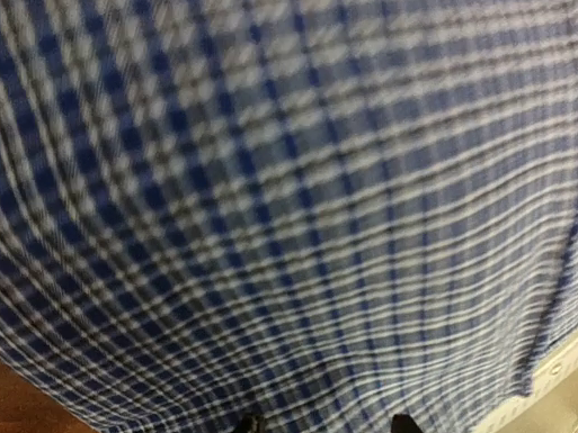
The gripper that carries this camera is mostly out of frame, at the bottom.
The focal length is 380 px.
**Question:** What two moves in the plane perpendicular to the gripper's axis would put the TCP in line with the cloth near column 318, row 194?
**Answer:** 0.2 centimeters to the left, 6.5 centimeters up

